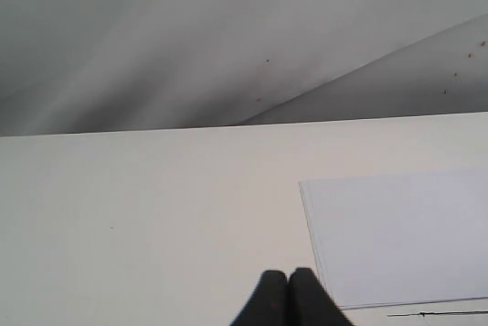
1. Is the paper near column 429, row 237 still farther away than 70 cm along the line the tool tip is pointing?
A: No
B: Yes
A
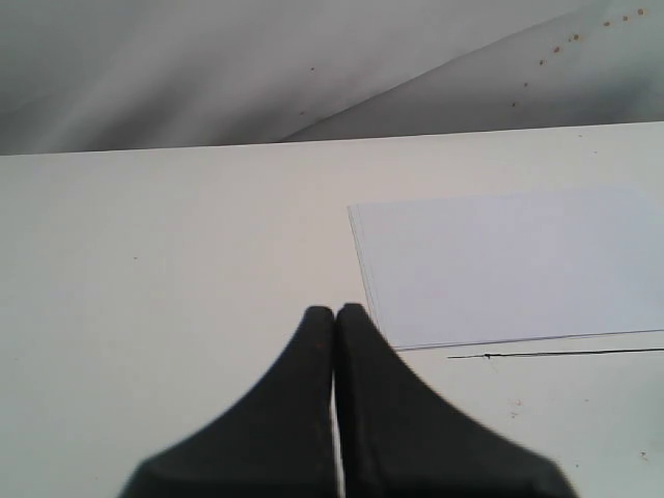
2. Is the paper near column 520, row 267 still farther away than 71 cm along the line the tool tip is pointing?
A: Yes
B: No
B
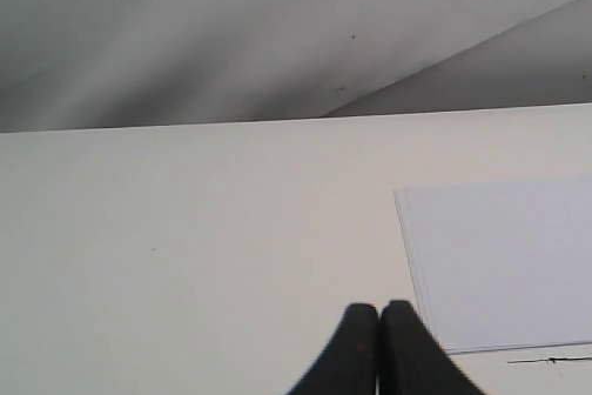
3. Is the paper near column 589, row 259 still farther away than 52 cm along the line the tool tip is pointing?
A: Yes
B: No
B
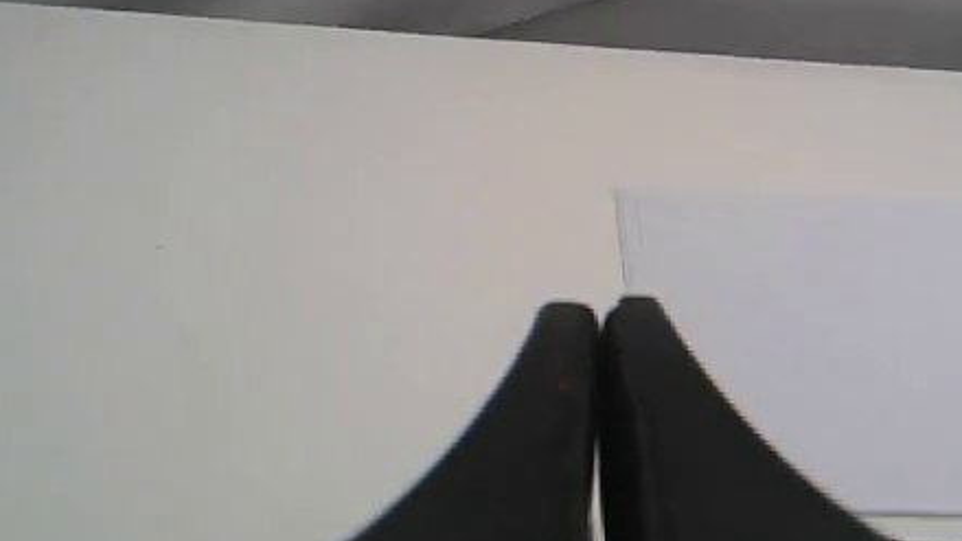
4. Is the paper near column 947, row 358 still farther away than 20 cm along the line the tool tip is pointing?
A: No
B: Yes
B
